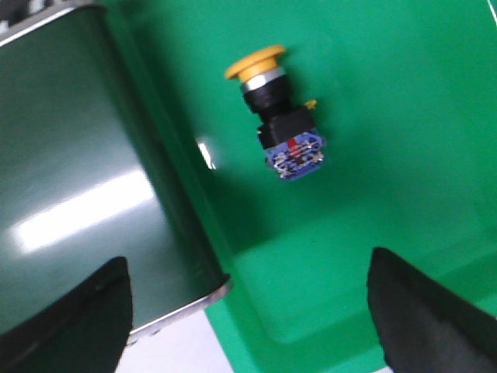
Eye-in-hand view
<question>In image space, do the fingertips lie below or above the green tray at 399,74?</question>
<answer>below</answer>
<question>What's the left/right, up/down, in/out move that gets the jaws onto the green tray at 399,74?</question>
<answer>right: 3.8 in, up: 1.8 in, forward: 6.4 in</answer>
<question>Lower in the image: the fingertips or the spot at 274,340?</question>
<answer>the spot at 274,340</answer>
